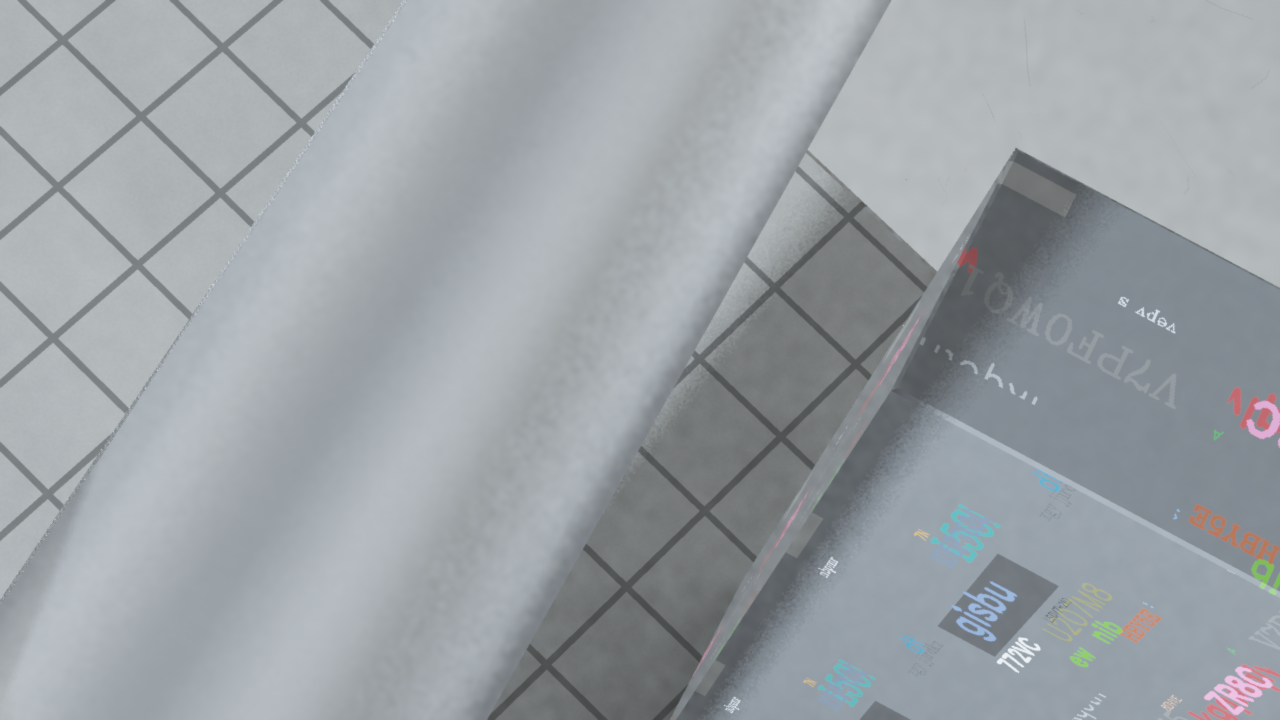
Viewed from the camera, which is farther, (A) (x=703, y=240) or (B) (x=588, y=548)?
(B) (x=588, y=548)

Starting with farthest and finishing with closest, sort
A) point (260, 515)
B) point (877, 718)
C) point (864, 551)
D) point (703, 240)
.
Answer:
1. point (877, 718)
2. point (864, 551)
3. point (703, 240)
4. point (260, 515)

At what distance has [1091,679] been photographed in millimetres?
779

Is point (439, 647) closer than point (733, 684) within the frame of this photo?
Yes

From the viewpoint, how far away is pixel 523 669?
978 millimetres

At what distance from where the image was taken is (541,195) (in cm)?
43.1

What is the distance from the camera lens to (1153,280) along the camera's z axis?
720 millimetres

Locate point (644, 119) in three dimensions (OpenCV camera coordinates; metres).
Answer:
(0.001, -0.029, 0.442)

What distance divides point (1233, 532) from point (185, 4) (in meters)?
0.425

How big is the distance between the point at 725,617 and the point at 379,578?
1.878 feet

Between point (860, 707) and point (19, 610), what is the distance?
0.477m

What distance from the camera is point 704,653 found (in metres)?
0.986

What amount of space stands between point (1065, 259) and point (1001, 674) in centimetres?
12.1

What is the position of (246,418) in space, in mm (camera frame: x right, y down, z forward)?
(-44, 6, 409)

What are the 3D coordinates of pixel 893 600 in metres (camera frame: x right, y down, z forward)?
(0.054, 0.052, 0.793)

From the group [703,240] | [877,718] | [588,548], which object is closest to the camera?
[703,240]

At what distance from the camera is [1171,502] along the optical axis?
0.704 metres

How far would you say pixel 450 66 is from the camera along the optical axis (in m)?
0.442

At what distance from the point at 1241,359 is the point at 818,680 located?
0.176 meters

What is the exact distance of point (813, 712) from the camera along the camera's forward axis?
2.879ft

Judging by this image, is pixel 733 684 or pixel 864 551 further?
pixel 733 684

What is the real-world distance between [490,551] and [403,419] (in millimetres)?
18

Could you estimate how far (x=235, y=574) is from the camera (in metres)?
0.396
